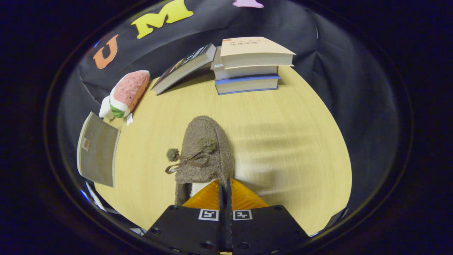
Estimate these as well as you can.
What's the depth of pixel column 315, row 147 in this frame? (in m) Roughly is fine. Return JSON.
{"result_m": 0.17}
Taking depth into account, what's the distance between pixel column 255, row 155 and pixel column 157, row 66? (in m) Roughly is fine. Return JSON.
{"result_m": 0.75}
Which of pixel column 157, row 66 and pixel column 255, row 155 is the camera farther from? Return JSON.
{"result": "pixel column 157, row 66"}
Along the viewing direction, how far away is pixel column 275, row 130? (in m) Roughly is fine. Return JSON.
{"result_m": 0.20}
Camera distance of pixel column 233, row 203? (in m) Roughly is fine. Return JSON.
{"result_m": 0.08}
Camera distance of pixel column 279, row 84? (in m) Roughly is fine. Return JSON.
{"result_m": 0.28}
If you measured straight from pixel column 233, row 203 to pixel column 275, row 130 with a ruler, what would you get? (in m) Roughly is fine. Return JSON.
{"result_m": 0.16}
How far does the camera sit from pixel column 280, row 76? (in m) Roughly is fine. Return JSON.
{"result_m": 0.30}
